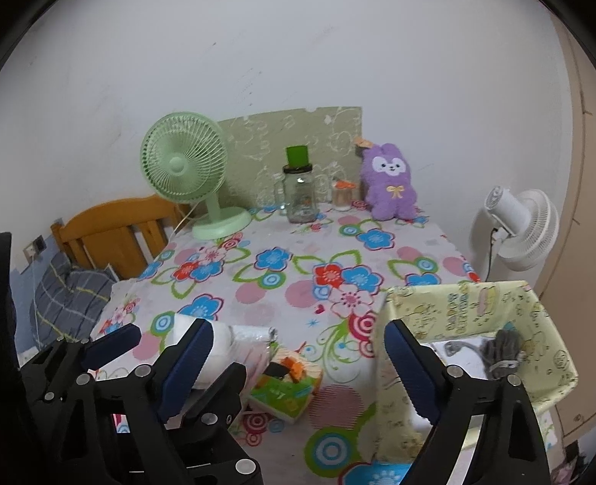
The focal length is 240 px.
> What distance separates pixel column 230, row 65 from the camera? Answer in cm.
50.5
> Quick one: pixel column 396, row 207 nearer the lens than the yellow fabric bin at column 464, row 313? (yes/no)
no
> Tell me if pixel column 289, row 420 is farther away than pixel column 486, row 242. (yes/no)
no
> Give me the depth of pixel column 168, row 112. Answer in cm.
56.8
> Is pixel column 330, row 202 nearer to the camera than pixel column 301, row 261, or the other way round?
pixel column 301, row 261
